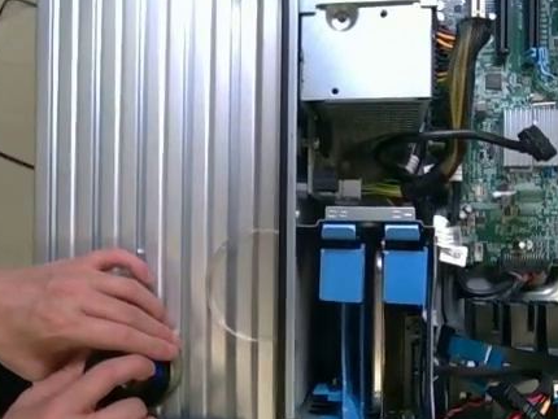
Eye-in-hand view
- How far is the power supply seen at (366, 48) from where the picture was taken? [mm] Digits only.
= 251
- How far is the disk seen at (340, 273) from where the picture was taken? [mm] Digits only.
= 255
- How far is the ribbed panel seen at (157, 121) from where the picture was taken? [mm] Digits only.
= 459
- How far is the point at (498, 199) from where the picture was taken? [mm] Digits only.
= 374
